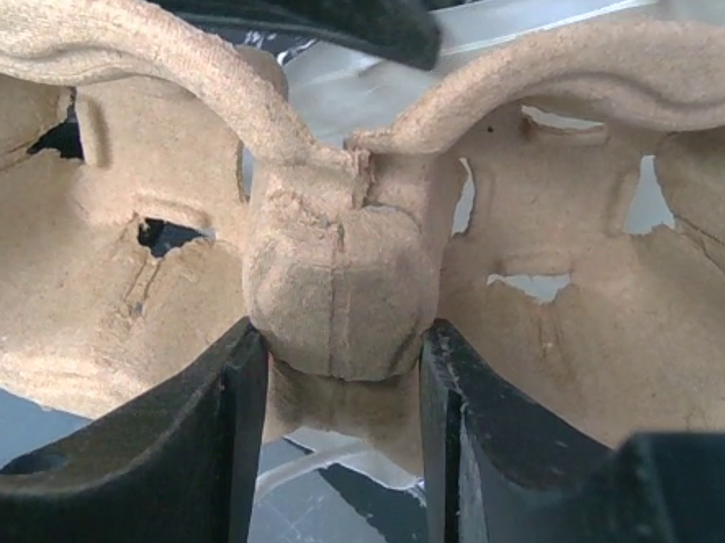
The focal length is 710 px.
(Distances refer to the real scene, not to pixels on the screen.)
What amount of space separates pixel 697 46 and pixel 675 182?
49 mm

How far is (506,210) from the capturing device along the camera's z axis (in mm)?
156

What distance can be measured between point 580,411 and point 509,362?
1.8 centimetres

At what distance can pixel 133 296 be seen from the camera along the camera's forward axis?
16.9 centimetres

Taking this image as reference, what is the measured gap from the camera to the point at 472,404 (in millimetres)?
95

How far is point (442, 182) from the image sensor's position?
13.0cm

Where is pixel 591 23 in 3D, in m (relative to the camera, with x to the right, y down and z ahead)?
(0.034, -0.037, 0.104)

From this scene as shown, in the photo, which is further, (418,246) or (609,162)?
(609,162)

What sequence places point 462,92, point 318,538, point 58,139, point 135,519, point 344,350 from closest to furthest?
point 135,519 < point 462,92 < point 344,350 < point 58,139 < point 318,538

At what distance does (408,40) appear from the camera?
0.504 feet

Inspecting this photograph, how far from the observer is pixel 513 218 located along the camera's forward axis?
0.157m

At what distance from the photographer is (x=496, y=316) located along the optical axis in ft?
0.527

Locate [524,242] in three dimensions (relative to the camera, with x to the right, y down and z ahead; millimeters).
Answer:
(37, -7, 160)

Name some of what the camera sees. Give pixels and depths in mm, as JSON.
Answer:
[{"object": "pulp carrier", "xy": [12, 175], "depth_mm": 159}]

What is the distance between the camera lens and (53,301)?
16.5cm

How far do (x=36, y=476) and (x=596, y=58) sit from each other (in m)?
0.091

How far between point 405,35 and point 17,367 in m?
0.113

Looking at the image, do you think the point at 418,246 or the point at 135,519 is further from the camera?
the point at 418,246
